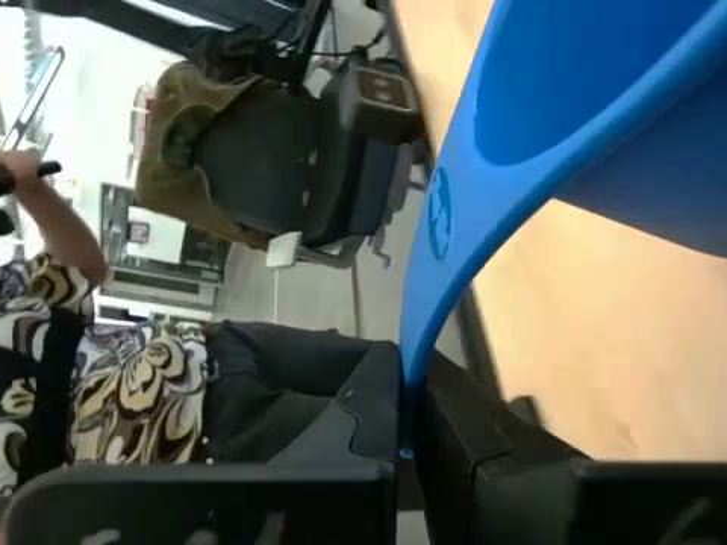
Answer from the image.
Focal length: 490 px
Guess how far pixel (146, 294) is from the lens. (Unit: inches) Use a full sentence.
The distance from the camera to pixel (146, 294) is 209.1in.
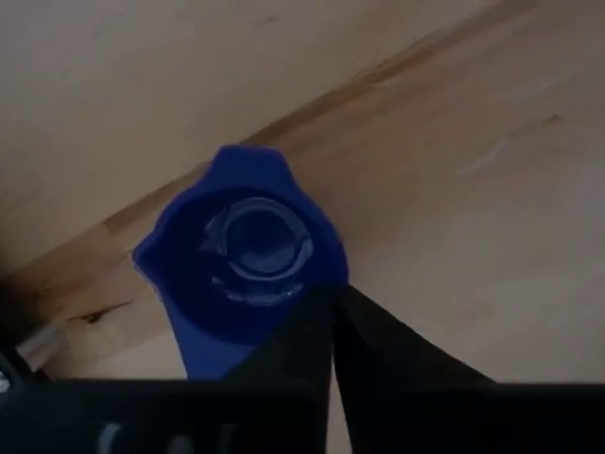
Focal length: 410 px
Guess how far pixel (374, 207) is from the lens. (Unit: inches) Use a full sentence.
The distance from the camera to pixel (374, 207) is 4.7in.
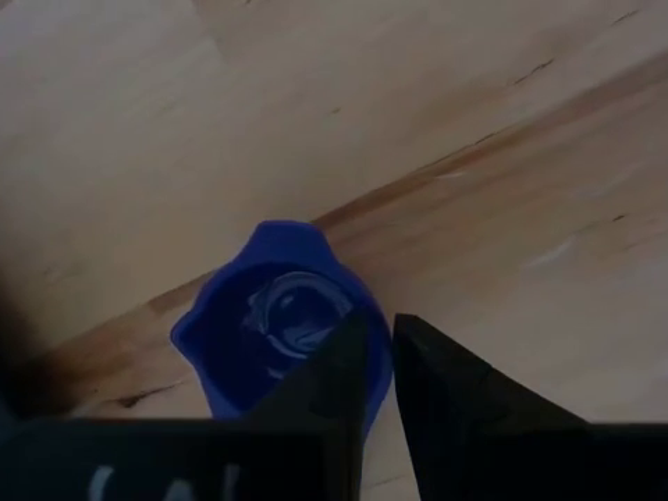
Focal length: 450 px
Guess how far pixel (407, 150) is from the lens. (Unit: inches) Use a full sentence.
The distance from the camera to pixel (407, 150) is 4.6in.
